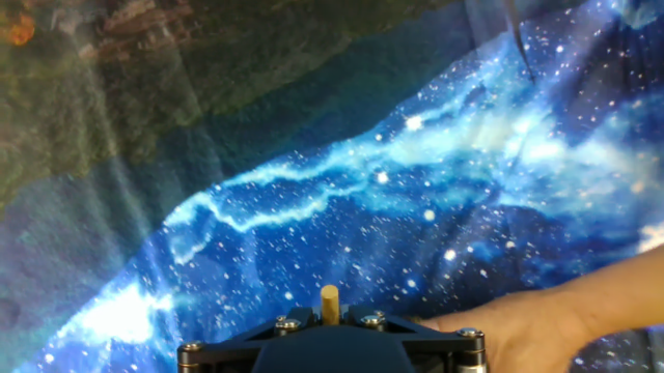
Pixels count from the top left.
> Can you tell if the surface at (490, 86) is more than 50 centimetres away from the camera? True or false?
false
> What's the 3D distance the surface at (588, 114) to the surface at (46, 292)?
approx. 44.9 centimetres
> From the camera, how far is the surface at (249, 145)?
approx. 35.5 centimetres
> Along the viewing direction, how far away is the surface at (405, 188)?
approx. 37.6 centimetres
